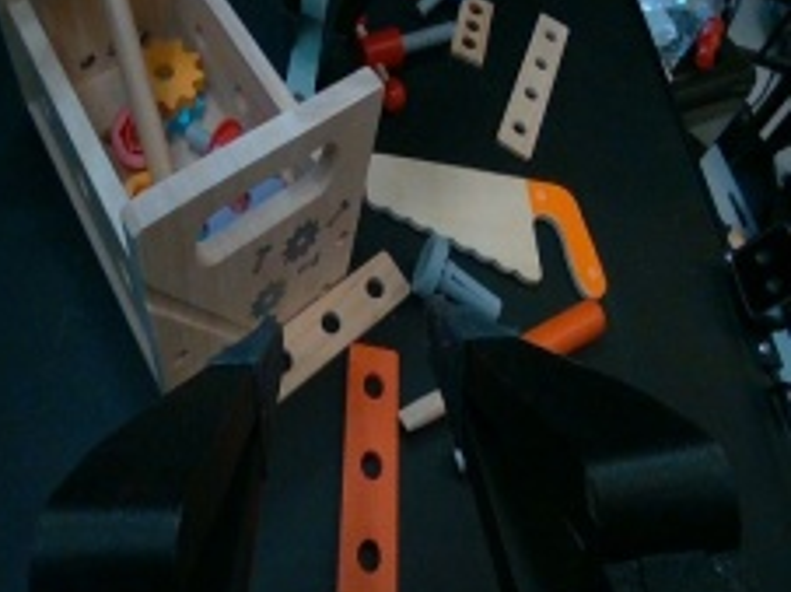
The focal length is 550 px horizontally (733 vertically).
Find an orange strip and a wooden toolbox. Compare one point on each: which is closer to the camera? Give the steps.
Orange strip: at (369, 509), depth ≈ 28.9 cm
Wooden toolbox: at (194, 257), depth ≈ 22.6 cm
Compare the depths: 22.6 < 28.9
Answer: wooden toolbox
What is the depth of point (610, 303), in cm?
38.3
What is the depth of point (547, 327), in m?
0.347
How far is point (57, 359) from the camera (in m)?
0.301
